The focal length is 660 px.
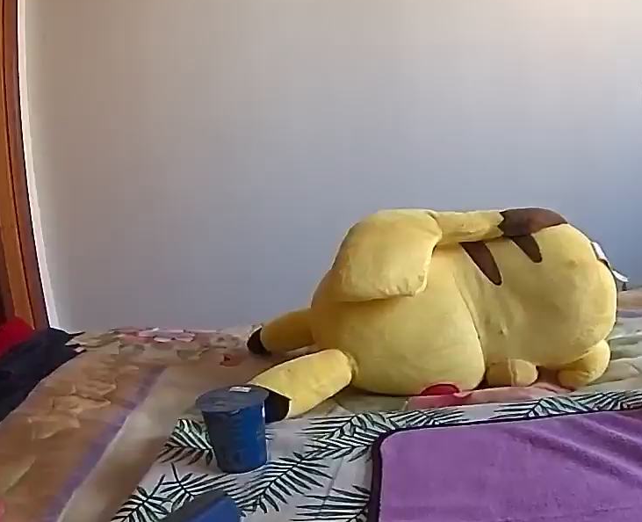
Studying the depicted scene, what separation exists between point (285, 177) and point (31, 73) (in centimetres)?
90.7

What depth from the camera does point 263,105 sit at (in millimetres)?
1806

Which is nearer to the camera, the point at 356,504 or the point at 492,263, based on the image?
the point at 356,504

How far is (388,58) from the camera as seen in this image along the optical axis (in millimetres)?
1744

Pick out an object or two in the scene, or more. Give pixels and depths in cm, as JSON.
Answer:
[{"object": "purple towel", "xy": [537, 492], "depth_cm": 46.7}, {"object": "yellow plush toy", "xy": [449, 308], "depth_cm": 75.9}, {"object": "dark blue cup", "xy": [235, 431], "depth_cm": 57.3}]

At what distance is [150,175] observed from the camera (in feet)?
6.158

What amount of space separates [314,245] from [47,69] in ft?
3.337

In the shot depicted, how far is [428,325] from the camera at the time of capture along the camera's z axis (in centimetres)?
74.8

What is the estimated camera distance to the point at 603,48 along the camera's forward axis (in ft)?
5.411

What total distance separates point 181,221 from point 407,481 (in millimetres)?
1484

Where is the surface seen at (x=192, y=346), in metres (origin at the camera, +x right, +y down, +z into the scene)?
(-0.205, 0.130, 1.020)

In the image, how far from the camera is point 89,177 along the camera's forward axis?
190.1cm

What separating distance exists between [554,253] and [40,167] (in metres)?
1.664

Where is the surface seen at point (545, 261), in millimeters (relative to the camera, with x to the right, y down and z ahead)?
(271, -2, 762)

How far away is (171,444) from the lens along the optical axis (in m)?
0.634

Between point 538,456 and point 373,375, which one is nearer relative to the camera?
point 538,456

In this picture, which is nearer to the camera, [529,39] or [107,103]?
[529,39]

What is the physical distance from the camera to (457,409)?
0.666 metres
